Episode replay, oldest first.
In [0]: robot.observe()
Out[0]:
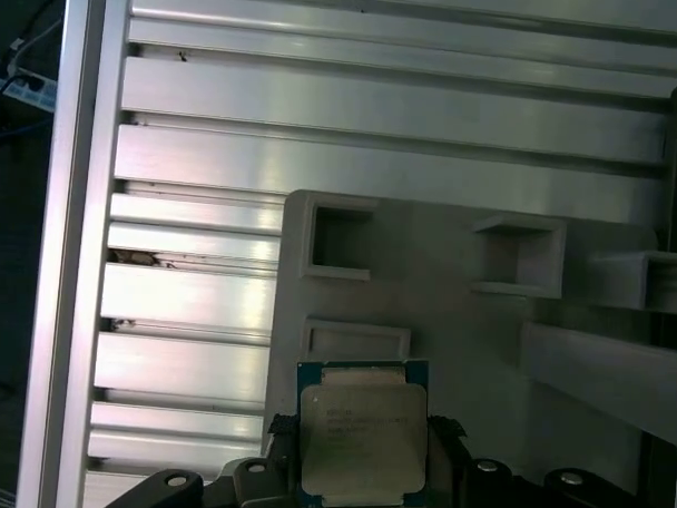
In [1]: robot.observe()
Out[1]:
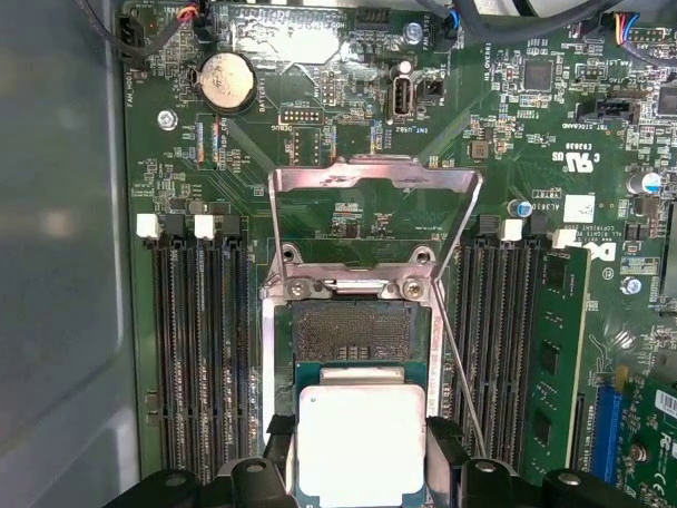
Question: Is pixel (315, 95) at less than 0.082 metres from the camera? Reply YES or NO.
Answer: NO

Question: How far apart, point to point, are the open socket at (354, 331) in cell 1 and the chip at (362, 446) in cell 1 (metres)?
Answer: around 0.050 metres

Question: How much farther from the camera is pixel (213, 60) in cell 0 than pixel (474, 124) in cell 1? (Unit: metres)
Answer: 0.072 metres

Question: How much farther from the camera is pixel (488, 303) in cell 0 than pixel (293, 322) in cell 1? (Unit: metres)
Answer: 0.067 metres

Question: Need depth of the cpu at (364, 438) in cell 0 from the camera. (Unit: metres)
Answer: around 0.142 metres

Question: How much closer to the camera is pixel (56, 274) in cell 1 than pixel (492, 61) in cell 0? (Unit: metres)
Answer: 0.127 metres

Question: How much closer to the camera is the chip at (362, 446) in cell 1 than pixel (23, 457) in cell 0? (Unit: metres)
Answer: 0.097 metres

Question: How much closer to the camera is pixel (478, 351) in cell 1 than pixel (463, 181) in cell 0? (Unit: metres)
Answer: 0.063 metres

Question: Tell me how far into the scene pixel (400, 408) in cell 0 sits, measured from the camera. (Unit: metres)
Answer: around 0.144 metres

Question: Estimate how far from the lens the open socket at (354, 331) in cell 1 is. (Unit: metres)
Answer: around 0.180 metres

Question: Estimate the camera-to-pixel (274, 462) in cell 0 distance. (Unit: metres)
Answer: around 0.107 metres

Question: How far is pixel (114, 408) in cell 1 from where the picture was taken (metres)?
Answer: around 0.169 metres

